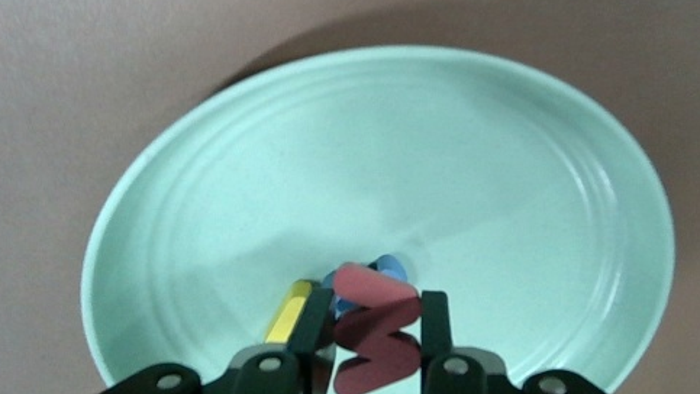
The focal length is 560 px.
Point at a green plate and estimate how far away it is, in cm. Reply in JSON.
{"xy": [460, 162], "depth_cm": 19.3}
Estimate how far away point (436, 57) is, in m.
0.153
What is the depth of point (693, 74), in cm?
19.7
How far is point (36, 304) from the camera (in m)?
0.203
